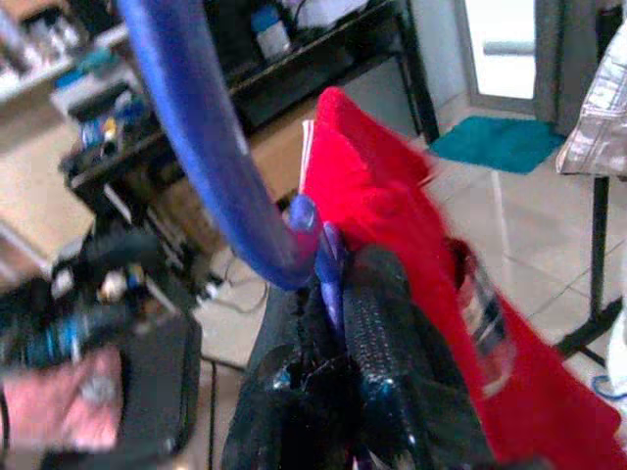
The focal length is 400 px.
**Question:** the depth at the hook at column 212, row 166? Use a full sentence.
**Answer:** The camera is separated from the hook at column 212, row 166 by 60 mm.

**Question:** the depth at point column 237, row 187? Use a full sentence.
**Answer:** The camera is separated from point column 237, row 187 by 61 mm.

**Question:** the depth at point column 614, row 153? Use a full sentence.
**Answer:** The camera is separated from point column 614, row 153 by 507 mm.

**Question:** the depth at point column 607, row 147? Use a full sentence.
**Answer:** The camera is separated from point column 607, row 147 by 508 mm.

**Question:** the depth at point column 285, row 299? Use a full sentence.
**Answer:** The camera is separated from point column 285, row 299 by 71 mm.

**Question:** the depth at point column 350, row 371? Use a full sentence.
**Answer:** The camera is separated from point column 350, row 371 by 62 mm.

